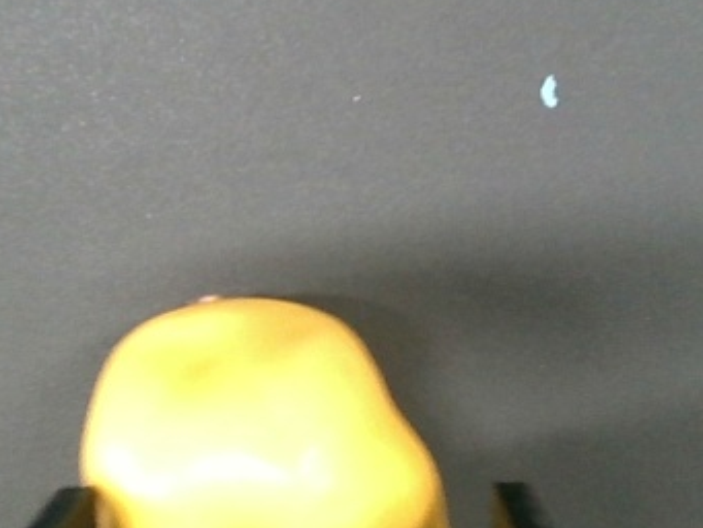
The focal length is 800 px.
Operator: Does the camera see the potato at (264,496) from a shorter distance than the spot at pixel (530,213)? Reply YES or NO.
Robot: YES
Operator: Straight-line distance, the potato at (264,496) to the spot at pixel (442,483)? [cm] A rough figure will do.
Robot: About 7 cm, straight-line.
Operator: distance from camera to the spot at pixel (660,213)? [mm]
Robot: Close to 186 mm.
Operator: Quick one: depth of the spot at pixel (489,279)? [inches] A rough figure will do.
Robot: Estimated at 7 in.
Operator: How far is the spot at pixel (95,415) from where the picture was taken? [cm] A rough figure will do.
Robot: Looks like 15 cm.
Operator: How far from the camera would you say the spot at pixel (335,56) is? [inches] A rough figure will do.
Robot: 7 in from the camera.
